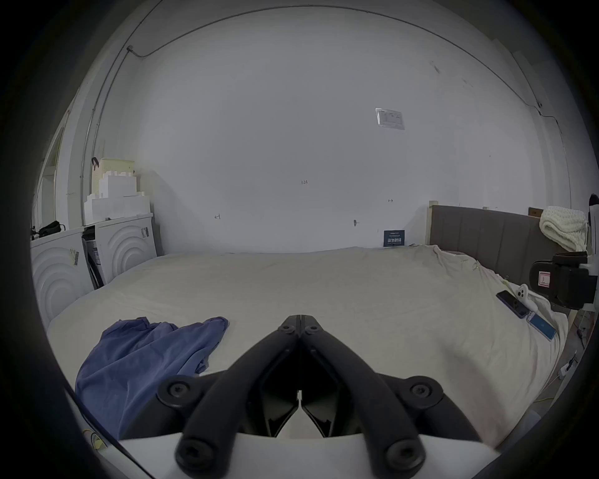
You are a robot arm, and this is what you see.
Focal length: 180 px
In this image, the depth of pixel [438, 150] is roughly 1.015 metres.
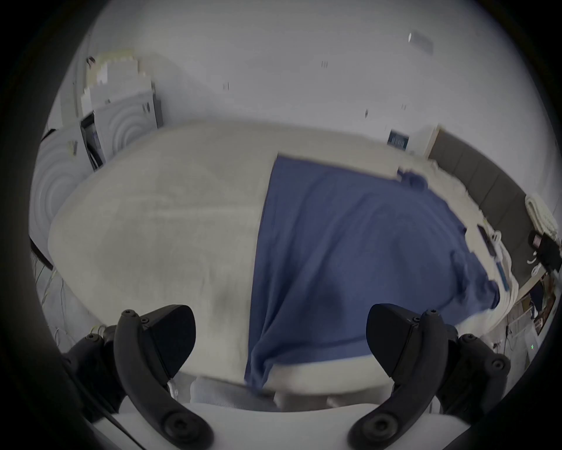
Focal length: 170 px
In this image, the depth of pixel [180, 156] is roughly 0.459 metres.
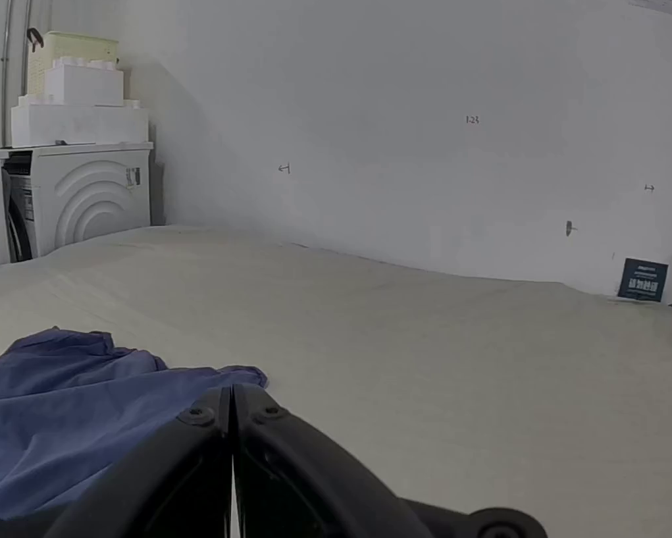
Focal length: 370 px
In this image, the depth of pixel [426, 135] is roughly 1.116 metres.
